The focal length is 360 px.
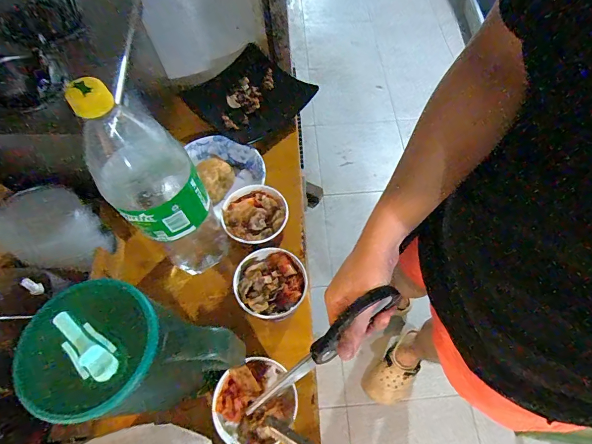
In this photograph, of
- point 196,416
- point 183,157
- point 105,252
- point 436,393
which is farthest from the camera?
point 436,393

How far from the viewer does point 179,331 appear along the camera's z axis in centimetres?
53.3

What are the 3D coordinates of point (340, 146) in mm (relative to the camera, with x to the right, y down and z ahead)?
(205, -344, 1617)

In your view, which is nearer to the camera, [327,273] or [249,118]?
[249,118]

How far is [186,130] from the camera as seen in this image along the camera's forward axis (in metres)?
0.686

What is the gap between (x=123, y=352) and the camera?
274 millimetres

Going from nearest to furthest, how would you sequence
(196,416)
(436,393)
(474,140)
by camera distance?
(474,140), (196,416), (436,393)

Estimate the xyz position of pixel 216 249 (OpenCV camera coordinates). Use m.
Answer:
(-0.126, 0.042, 0.582)

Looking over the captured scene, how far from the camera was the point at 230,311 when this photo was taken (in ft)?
1.844

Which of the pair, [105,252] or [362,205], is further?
[362,205]

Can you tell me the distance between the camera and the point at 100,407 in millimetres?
257

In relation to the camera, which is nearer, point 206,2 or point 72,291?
point 72,291

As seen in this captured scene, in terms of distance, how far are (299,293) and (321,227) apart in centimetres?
97.4

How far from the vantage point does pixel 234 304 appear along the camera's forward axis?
566mm

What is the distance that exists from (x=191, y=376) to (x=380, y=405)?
2.805 feet

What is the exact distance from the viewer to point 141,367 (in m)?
0.270

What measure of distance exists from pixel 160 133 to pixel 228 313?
0.975 ft

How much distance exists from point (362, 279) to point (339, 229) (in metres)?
1.102

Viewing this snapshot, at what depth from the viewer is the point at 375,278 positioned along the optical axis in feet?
1.286

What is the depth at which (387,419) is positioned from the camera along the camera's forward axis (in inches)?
44.25

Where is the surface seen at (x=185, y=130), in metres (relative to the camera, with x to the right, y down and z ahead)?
(-0.207, -0.173, 0.684)

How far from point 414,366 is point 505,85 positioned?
40.03 inches

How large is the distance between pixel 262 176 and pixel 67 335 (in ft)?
1.336
